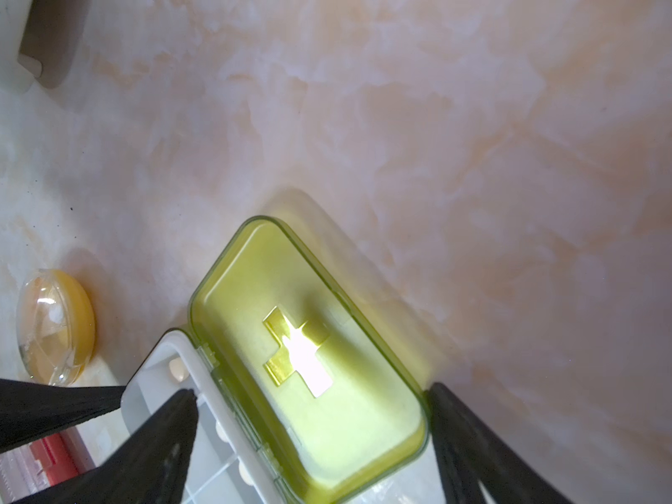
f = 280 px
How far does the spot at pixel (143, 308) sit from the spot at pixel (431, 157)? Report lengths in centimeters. 16.9
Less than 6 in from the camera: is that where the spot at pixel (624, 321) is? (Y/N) Y.
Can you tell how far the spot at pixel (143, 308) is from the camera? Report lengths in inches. 6.2
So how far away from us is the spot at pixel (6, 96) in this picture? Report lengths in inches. 8.3
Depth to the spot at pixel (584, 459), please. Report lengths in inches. 3.6
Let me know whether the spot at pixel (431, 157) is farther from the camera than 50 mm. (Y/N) Y.
